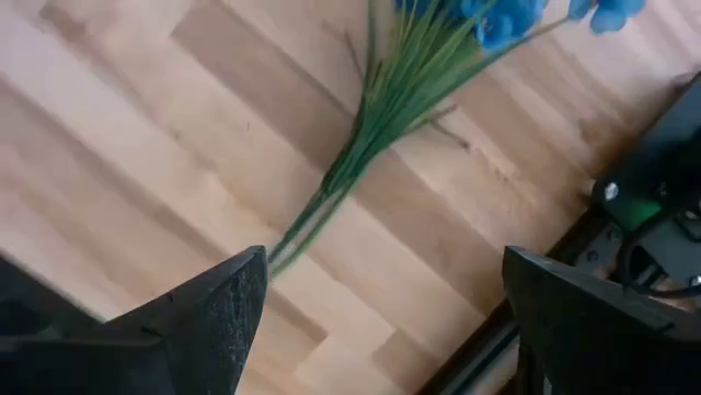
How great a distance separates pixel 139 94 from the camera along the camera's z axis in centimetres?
23.7

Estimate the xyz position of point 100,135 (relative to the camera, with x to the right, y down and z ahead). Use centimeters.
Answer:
(-17.5, -4.1, 23.8)

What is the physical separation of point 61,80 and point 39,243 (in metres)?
0.113

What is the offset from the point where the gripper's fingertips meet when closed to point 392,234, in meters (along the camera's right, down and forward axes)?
(0.015, 0.010, 0.164)

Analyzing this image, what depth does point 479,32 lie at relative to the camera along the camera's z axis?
205 mm

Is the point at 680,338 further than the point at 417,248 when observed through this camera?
No

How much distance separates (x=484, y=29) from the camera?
20.4cm

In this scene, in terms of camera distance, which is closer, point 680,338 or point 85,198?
point 680,338

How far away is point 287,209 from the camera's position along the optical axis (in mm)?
261

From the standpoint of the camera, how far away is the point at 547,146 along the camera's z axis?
275mm

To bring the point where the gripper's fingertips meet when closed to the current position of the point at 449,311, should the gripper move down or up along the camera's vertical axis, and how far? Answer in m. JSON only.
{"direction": "down", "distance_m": 0.075}

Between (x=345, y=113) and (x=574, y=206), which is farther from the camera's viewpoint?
(x=574, y=206)

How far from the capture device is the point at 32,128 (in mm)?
233

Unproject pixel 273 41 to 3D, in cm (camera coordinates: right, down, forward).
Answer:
(-5.8, -10.6, 24.2)

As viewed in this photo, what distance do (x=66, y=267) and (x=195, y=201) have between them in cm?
10.3

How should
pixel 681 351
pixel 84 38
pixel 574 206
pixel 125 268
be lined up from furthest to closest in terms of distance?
pixel 574 206
pixel 125 268
pixel 84 38
pixel 681 351

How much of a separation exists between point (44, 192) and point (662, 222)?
43.4cm

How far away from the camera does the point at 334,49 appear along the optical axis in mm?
247

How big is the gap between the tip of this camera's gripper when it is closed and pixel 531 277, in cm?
3.9

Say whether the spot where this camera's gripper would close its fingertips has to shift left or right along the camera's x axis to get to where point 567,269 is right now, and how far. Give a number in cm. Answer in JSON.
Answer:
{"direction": "right", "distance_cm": 4.1}

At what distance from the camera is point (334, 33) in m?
0.245

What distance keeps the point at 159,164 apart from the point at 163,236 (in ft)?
0.170

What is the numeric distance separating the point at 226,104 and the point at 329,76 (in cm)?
7.4

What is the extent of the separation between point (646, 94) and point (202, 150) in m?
0.341

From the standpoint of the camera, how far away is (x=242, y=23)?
0.780ft

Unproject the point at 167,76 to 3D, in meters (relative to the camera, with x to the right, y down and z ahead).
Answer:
(-0.129, -0.081, 0.237)

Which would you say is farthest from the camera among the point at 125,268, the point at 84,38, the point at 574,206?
the point at 574,206
